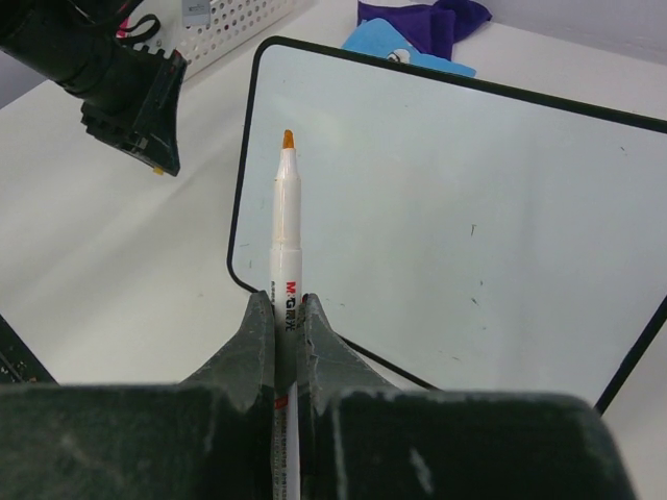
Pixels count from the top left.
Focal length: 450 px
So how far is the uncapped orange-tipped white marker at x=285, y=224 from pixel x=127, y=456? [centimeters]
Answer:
10.1
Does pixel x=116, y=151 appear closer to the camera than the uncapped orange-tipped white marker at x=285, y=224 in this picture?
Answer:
No.
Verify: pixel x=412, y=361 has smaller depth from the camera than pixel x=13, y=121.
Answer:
Yes.
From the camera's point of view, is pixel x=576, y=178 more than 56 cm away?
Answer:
No.
